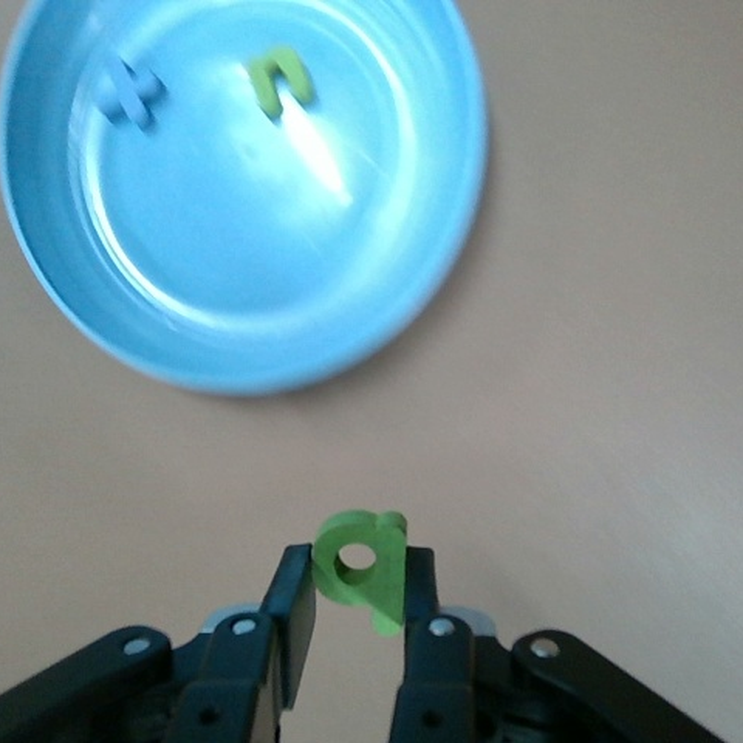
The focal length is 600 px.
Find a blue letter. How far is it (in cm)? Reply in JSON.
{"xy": [130, 92], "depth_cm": 25.5}
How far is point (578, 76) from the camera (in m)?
0.244
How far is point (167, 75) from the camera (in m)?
0.258
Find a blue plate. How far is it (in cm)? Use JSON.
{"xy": [236, 234], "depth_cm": 25.9}
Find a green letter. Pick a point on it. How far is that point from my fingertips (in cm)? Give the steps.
Where the fingertips would meet: pixel (357, 605), depth ≈ 16.4 cm
Green letter: pixel (293, 71), depth ≈ 24.7 cm
Ahead = object depth − fingertip depth = 24.7 − 16.4 = 8.3 cm
Right of the fingertips ≈ -3.2 cm
Down from the fingertips ≈ -18.9 cm
Total distance = √(ahead² + right² + down²) = √(8.3² + (-3.2)² + (-18.9)²) = 20.9 cm
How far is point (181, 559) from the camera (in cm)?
27.7
